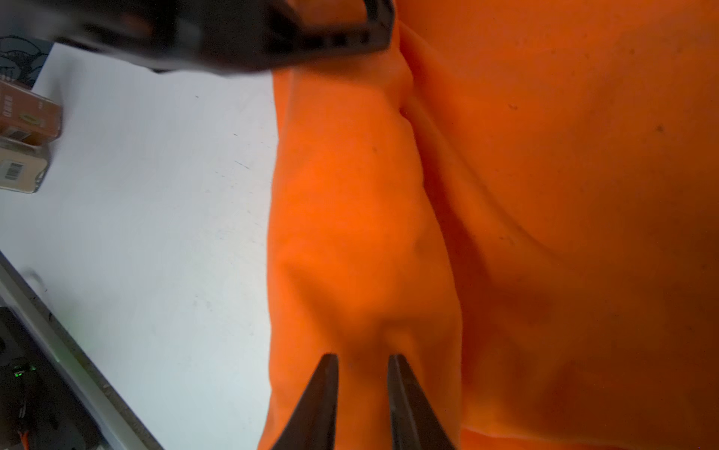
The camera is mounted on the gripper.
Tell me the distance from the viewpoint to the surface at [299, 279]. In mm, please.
It's roughly 114 millimeters from the lens.
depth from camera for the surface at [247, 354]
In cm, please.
Around 18.5 centimeters.
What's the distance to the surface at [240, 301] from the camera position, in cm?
19.2 centimeters.
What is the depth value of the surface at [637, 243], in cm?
12.7 centimeters, roughly.
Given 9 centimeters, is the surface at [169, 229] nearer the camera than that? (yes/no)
No
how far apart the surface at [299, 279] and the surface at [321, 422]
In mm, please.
Roughly 57 millimeters.
